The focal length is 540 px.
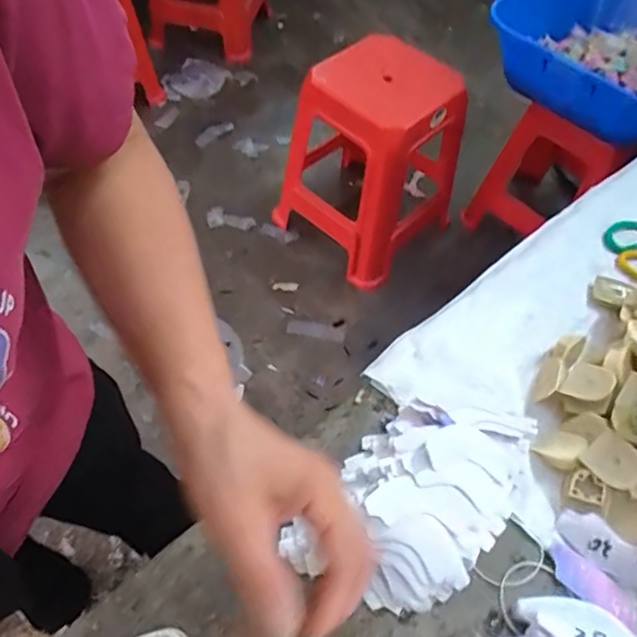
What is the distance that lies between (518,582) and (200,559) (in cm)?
28.9

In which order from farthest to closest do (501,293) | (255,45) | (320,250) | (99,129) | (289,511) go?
1. (255,45)
2. (320,250)
3. (501,293)
4. (99,129)
5. (289,511)

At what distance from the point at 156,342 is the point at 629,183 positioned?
0.819 metres

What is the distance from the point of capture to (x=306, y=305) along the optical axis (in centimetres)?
149.4

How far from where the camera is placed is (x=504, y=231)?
1699 mm

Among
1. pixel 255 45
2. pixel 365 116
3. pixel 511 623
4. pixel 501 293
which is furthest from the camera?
pixel 255 45

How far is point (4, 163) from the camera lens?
0.228 m

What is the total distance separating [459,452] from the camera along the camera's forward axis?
50.9 cm

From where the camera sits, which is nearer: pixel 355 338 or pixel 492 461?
pixel 492 461

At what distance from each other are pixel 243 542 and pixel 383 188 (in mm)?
1184

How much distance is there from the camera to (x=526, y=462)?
54.6 cm

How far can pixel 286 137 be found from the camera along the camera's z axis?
1793 millimetres

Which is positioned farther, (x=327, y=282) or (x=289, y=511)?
(x=327, y=282)

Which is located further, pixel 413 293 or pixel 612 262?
pixel 413 293

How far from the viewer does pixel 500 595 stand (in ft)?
1.597

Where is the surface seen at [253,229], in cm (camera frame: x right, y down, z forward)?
(-19.9, -27.1, 165.5)

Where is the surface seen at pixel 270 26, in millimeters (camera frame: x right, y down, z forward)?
(-190, -1151, 2143)

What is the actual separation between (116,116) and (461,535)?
42.9 centimetres

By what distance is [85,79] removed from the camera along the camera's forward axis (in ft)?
0.900

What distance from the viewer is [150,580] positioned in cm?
47.0

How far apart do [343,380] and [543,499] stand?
0.863 meters

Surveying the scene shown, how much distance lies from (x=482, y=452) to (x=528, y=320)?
0.212 meters

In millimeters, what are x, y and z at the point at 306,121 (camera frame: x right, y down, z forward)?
(-31, -486, 1341)
